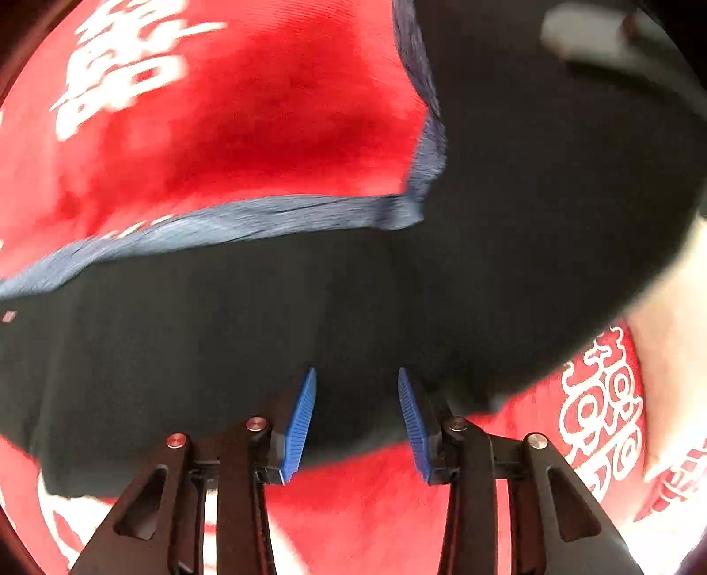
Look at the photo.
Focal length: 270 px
Tell me the distance from the viewpoint to the point at (392,231). Report lengths in cm.
19.0
How far away does the point at (299,353) sit from the point where this was shot, in cm?
15.3
Going by depth from the camera, is the point at (354,233) the nearer one relative to the point at (316,346)?
No.
What's the distance to the point at (152,392) from the camera position, in cm?
13.0
